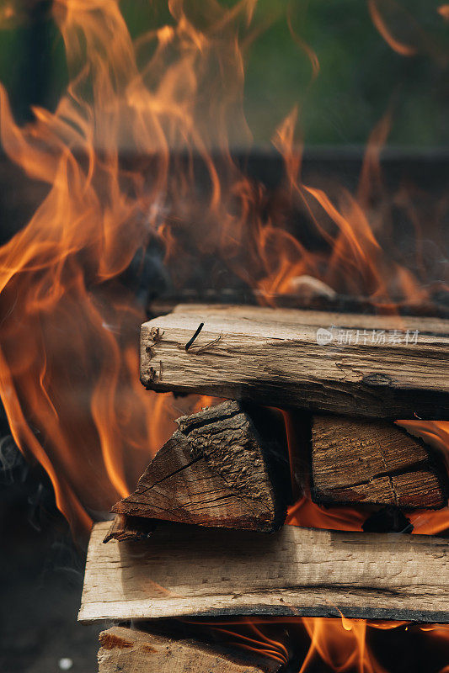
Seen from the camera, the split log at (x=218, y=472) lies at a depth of forty centimetres.
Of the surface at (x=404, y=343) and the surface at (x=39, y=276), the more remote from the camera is the surface at (x=39, y=276).
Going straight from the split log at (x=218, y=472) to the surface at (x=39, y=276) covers twenty-five centimetres.
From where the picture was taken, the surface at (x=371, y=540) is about forty-one centimetres away.
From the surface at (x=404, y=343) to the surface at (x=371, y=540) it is twelve centimetres.
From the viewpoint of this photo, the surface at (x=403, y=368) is thirty-eight centimetres away.
